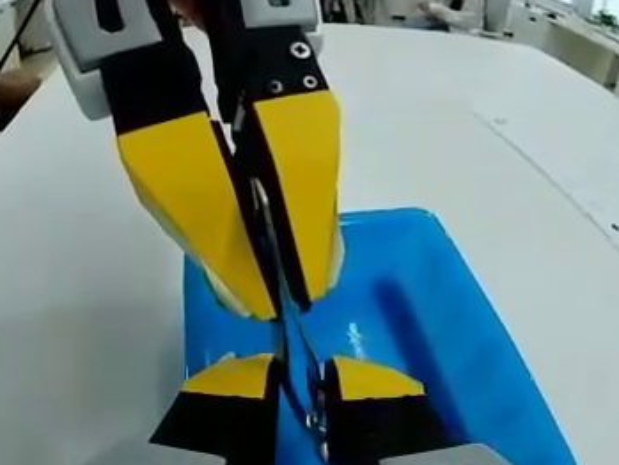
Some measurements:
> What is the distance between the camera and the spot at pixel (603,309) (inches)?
approximately 8.1 inches
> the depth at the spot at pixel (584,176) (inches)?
approximately 13.3 inches
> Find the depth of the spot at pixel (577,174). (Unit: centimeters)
approximately 34.0 centimeters
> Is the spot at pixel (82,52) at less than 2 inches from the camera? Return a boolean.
false
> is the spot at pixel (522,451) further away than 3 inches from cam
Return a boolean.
true
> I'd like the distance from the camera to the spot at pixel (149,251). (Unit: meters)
approximately 0.224 meters
